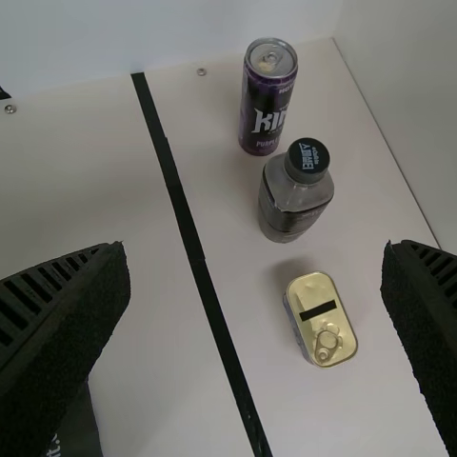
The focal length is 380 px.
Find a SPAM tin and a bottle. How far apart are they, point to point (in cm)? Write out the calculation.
SPAM tin: pixel (309, 290), depth ≈ 41.6 cm
Bottle: pixel (294, 202), depth ≈ 36.4 cm
Offset across the image ≈ 9.6 cm
Depth offset = 41.6 - 36.4 = 5.2 cm
Straight-line distance = sqrt(offset across the image^2 + depth offset^2) = sqrt(9.6^2 + 5.2^2) = 10.9 cm
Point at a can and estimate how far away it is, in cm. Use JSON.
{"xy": [265, 110], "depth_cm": 42.1}
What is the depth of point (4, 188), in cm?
44.9
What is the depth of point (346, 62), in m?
0.596
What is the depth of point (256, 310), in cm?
44.5
